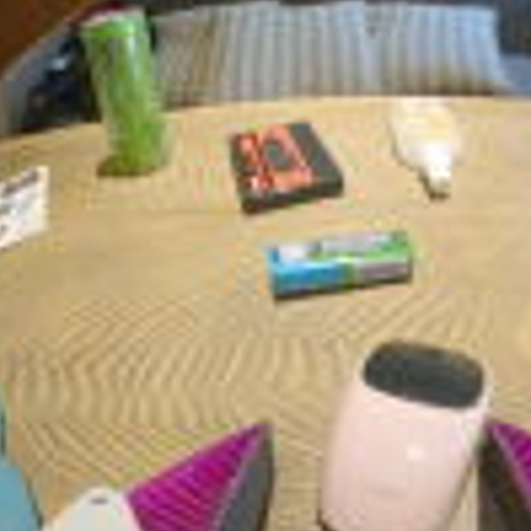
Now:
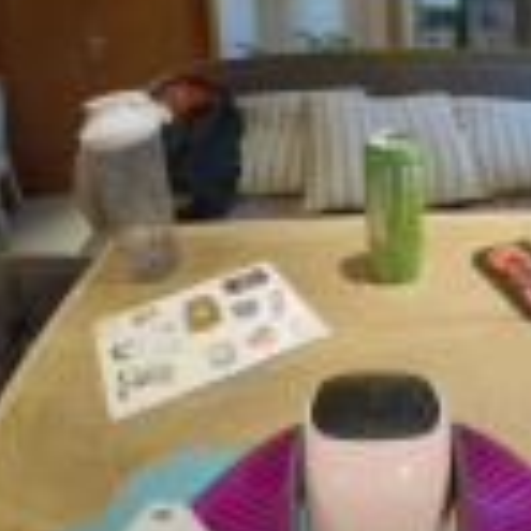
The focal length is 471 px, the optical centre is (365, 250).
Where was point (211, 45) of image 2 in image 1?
out of view
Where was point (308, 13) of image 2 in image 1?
out of view
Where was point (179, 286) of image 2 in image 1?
out of view
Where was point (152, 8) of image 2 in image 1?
out of view
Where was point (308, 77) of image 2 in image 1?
out of view
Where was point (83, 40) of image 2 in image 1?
out of view
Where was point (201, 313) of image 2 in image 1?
out of view
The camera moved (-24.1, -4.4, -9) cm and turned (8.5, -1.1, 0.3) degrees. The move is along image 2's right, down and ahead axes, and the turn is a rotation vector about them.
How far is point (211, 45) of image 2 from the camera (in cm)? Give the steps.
Match in image 1: out of view, so can't triangulate
Depth ≈ 268.0 cm
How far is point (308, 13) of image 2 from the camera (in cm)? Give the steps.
Match in image 1: out of view, so can't triangulate
Depth ≈ 257.4 cm
